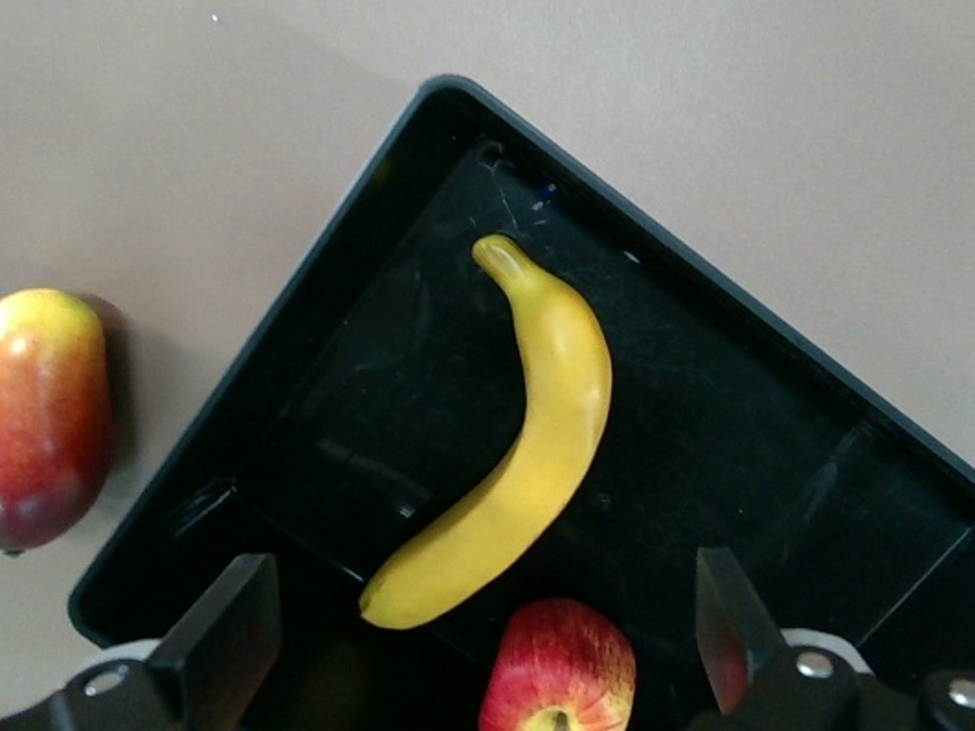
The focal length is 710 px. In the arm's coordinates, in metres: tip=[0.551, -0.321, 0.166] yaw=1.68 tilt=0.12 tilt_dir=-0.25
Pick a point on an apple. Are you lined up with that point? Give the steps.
Apple: at (557, 671)
Going straight down, the gripper lands at: (526, 378)
Offset right in the image ~ 0.011 m
Offset up in the image ~ -0.118 m
Image right, in the arm's axes = (cos(yaw), sin(yaw)) = (cos(1.68), sin(1.68)) = (-0.109, 0.994)
Image up, in the arm's axes = (-sin(yaw), cos(yaw)) = (-0.994, -0.109)
Move = offset right * image right + offset up * image up = 0.011 * (-0.109, 0.994) + (-0.118) * (-0.994, -0.109) = (0.116, 0.024) m
Goal = tip + move = (0.551, -0.321) + (0.116, 0.024) = (0.667, -0.297) m
Length of the move = sqrt(0.116**2 + 0.024**2) = 0.118 m
Lined up (within 0.02 m)? 0.118 >= 0.02, so no
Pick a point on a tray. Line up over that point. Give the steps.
Tray: at (823, 474)
Going straight down, the gripper lands at: (526, 378)
Offset right in the image ~ 0.138 m
Offset up in the image ~ -0.059 m
Image right, in the arm's axes = (cos(yaw), sin(yaw)) = (cos(1.68), sin(1.68)) = (-0.109, 0.994)
Image up, in the arm's axes = (-sin(yaw), cos(yaw)) = (-0.994, -0.109)
Move = offset right * image right + offset up * image up = 0.138 * (-0.109, 0.994) + (-0.059) * (-0.994, -0.109) = (0.044, 0.144) m
Goal = tip + move = (0.551, -0.321) + (0.044, 0.144) = (0.595, -0.177) m
Length of the move = sqrt(0.044**2 + 0.144**2) = 0.151 m
Lined up before the move (within 0.02 m)? 0.151 >= 0.02, so no
